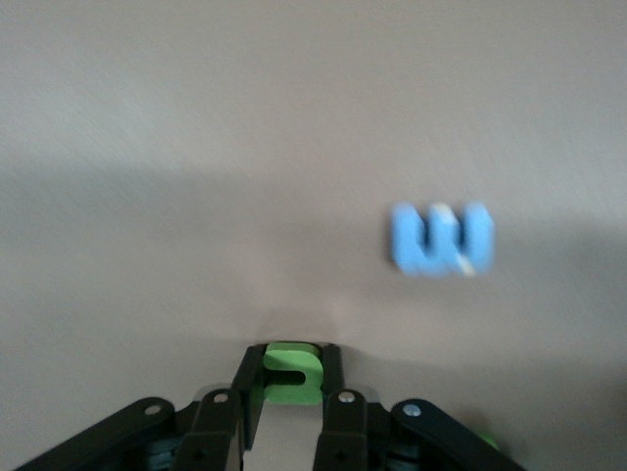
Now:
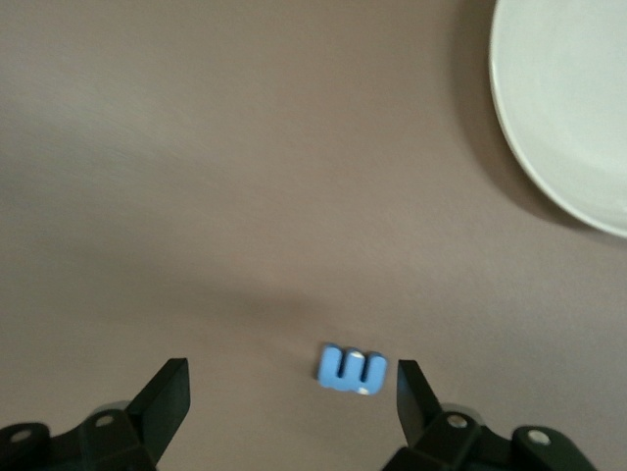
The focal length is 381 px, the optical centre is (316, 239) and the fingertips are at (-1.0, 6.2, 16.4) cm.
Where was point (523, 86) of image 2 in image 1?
out of view
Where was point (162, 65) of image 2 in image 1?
out of view
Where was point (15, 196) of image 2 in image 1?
out of view
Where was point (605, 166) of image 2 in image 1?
out of view
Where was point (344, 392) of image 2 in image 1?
[442, 280]
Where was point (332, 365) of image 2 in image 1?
[412, 233]
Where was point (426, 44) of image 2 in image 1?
out of view
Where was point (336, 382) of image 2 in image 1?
[424, 258]
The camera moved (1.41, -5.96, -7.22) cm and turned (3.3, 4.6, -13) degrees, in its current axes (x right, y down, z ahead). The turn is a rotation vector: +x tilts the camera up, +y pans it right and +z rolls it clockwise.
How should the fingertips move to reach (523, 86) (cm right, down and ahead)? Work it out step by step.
Same point in image 1: out of view, so can't triangulate
Depth by eye ~ 20.9 cm
Right of the camera ~ 11.5 cm
Down from the camera ~ -8.5 cm
From the fingertips = (right, down, depth) - fingertips = (11.5, -8.5, 20.9) - (-1.0, 6.2, 16.4) = (12.5, -14.7, 4.5) cm
Would closing now pinch that exact spot? no
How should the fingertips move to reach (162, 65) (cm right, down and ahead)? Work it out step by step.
Same point in image 1: out of view, so can't triangulate
Depth by eye ~ 21.0 cm
Right of the camera ~ -8.6 cm
Down from the camera ~ -9.7 cm
From the fingertips = (right, down, depth) - fingertips = (-8.6, -9.7, 21.0) - (-1.0, 6.2, 16.4) = (-7.6, -15.9, 4.6) cm
Would closing now pinch that exact spot? no
